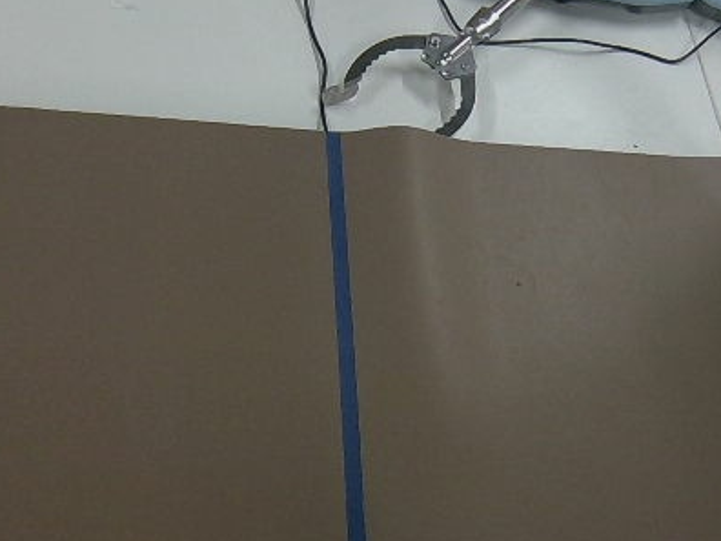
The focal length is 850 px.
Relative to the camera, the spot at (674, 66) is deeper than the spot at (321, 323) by 32.3 centimeters.
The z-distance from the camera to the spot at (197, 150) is 56.9 centimeters.
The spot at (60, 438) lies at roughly 46.6 centimeters from the camera.
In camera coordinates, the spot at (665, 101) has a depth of 82.1 centimeters.
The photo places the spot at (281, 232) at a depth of 55.0 centimeters.
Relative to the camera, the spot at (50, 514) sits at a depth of 44.6 centimeters.
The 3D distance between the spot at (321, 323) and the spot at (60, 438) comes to 15.7 centimeters.
